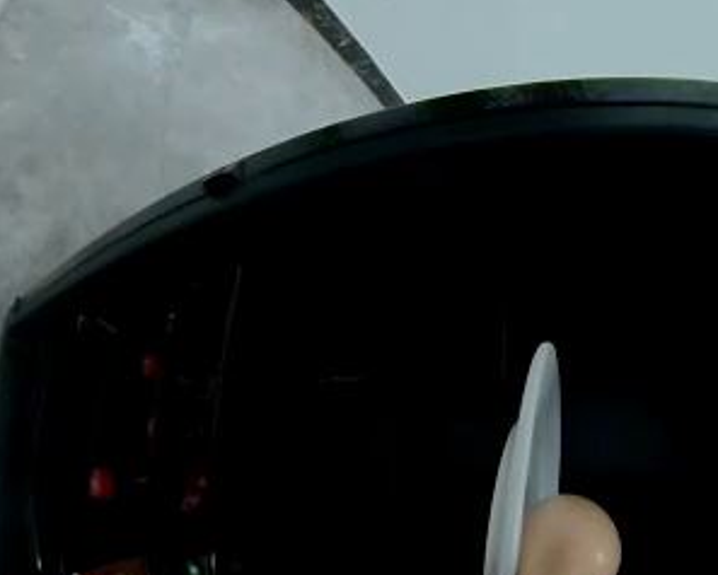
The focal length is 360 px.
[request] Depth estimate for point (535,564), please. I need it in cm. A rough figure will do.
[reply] 9 centimeters.
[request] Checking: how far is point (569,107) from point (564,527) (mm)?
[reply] It comes to 156 millimeters.
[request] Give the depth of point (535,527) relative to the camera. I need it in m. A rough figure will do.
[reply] Looks like 0.09 meters.
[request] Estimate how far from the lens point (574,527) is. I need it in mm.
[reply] It's roughly 87 millimeters from the lens.
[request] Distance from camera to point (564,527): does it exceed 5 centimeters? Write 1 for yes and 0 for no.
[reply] 1
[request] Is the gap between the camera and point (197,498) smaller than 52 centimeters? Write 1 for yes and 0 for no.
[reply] 1
